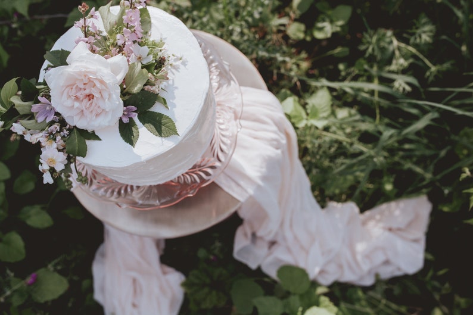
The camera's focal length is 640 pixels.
Q1. Along whichever side is longest, how long is the green leaf at 158,124 in cm?
A1. 5.2

Q2. Along whichever side is longest, how long is the small white flower at 53,159 in cm?
A2. 3.1

Q3. What's the grasp width for the green leaf at 158,124 in cm?
A3. 2.6

Q4. What's the actual width across the white frosted cake at 181,110 in cm?
A4. 19.7

Q5. Is the width of the pink garden rose at 88,89 above 5 centimeters?
A5. Yes.

